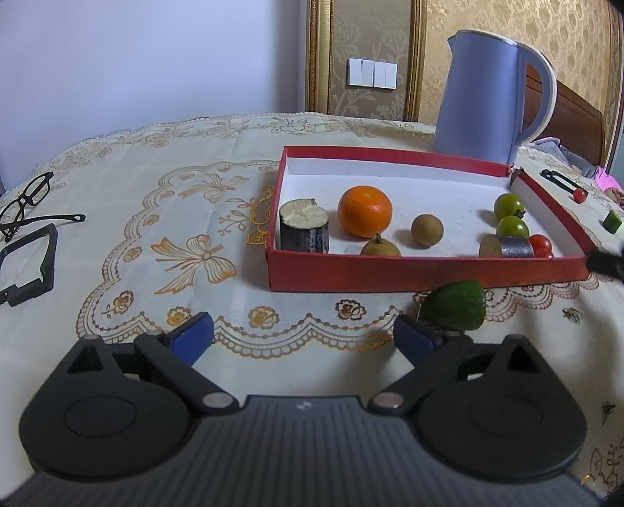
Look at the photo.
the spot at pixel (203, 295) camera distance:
17.6 centimeters
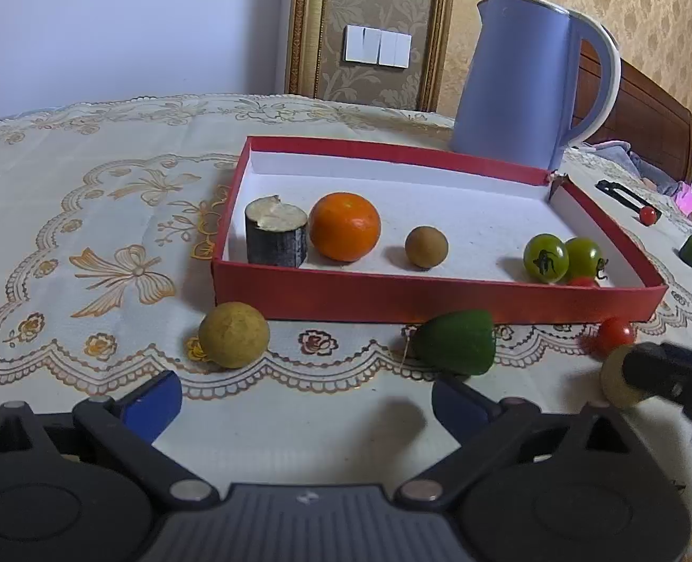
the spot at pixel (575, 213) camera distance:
33.9 centimeters
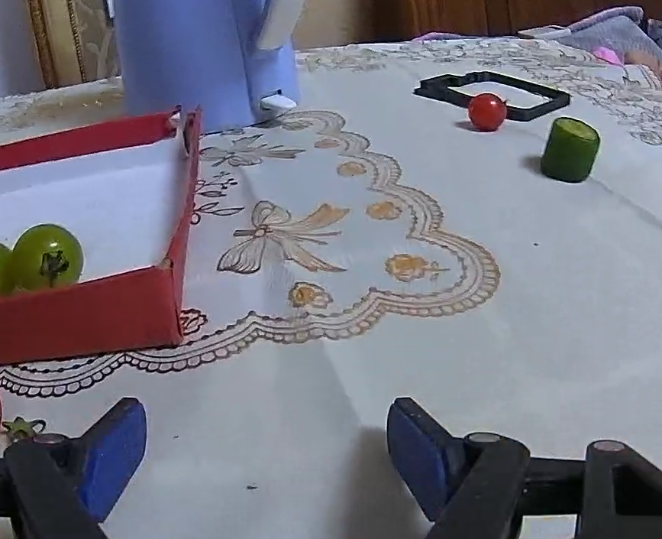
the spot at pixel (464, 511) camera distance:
7.1 centimeters
